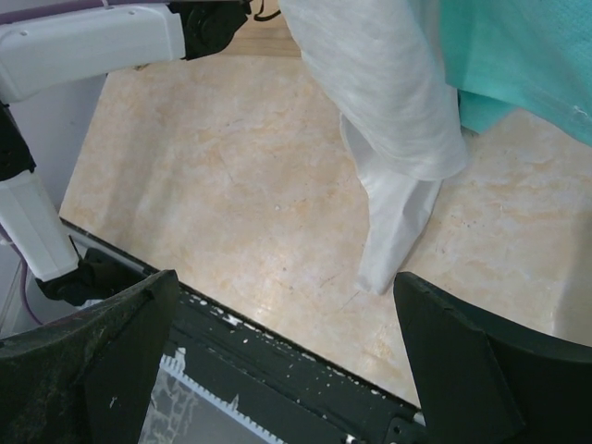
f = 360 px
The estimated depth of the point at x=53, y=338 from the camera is 7.6 cm.
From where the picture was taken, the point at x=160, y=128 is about 67.4 cm away.
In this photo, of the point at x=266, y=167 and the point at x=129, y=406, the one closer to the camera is the point at x=129, y=406.
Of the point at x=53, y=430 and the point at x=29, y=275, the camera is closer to the point at x=53, y=430.
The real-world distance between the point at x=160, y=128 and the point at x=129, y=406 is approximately 64.7 cm.
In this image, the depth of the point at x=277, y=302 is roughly 51.4 cm.
